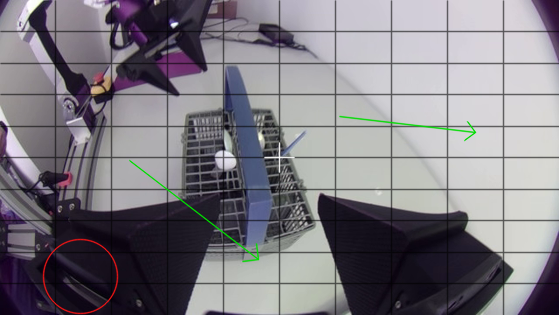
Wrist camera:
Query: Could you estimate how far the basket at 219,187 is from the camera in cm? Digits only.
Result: 22.9
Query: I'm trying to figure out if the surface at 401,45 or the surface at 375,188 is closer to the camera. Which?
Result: surface at 375,188
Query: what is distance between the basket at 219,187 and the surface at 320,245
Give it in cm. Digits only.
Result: 20.9
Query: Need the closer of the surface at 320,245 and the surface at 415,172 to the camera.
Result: surface at 320,245
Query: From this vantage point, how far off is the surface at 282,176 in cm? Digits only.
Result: 25.9
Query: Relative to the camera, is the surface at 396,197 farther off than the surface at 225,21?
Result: Nope
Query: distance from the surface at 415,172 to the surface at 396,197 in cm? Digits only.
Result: 14.3
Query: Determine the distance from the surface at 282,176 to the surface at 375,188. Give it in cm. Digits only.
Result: 27.9
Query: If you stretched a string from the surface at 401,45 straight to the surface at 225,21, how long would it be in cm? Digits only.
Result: 119.7
